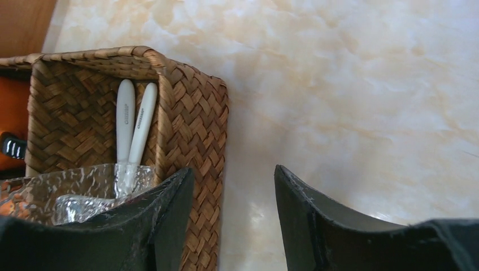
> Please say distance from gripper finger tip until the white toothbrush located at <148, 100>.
About 10.4 cm.
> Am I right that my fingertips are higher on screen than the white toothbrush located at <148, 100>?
No.
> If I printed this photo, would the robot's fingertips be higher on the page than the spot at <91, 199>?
Yes.
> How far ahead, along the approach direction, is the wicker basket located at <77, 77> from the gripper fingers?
About 7.7 cm.
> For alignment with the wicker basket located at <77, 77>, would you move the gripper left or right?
Left.
